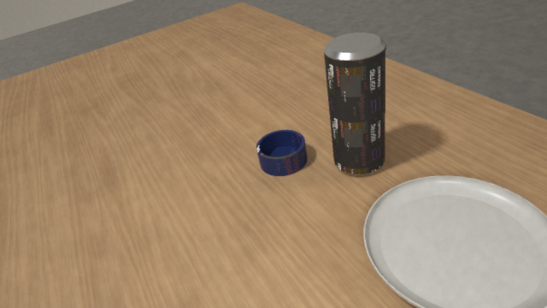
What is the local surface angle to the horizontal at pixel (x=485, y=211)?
0°

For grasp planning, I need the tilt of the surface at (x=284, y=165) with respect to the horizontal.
90°

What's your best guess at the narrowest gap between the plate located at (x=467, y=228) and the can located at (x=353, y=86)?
0.04 m

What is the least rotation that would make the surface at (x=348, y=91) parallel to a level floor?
90°

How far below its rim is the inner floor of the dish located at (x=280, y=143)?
0.02 m

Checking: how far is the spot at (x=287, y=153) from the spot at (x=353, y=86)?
0.14 m

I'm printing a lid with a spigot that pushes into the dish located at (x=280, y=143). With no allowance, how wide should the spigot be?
0.05 m

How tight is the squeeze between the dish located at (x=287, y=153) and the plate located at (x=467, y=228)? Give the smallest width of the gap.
0.10 m

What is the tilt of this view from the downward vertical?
54°

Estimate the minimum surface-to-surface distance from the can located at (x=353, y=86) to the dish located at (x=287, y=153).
0.03 m

